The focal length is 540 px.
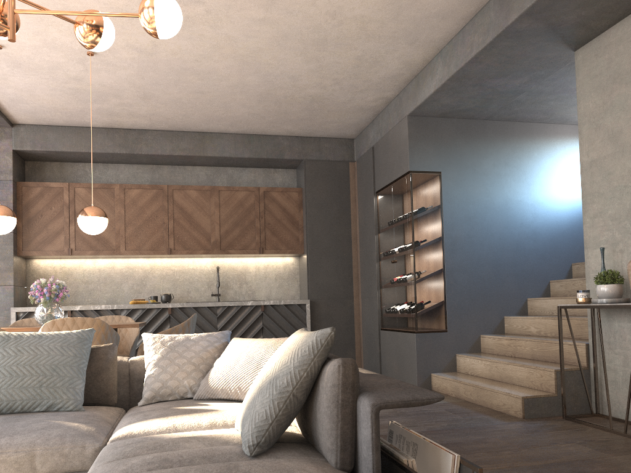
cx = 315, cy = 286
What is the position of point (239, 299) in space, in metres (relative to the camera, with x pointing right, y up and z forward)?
(-1.01, -0.18, 7.19)

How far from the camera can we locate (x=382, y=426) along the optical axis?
3.84 meters

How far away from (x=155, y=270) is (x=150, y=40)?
10.5ft

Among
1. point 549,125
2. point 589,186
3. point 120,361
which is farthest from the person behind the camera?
point 549,125

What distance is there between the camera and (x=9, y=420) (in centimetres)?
247

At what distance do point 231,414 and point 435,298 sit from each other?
11.1ft

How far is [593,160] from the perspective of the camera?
158 inches

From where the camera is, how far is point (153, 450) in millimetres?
1894

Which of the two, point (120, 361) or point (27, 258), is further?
point (27, 258)

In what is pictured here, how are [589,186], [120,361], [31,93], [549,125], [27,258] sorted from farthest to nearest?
[27,258], [549,125], [31,93], [589,186], [120,361]

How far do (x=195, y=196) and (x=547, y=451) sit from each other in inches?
200

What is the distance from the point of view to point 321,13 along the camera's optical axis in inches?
161

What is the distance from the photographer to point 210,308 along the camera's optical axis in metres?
6.55

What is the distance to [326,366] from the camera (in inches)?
71.6

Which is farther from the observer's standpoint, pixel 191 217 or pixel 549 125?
pixel 191 217

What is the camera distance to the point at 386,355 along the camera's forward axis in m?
6.20

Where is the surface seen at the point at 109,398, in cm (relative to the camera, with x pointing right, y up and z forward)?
(-111, -61, 295)

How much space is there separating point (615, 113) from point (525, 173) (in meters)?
1.96

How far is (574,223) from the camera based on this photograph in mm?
5868

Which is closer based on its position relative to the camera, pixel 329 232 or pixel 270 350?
pixel 270 350

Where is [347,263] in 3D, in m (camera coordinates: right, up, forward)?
(0.41, 0.29, 7.03)

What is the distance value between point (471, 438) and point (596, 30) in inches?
118

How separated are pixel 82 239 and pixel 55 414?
4.33 metres
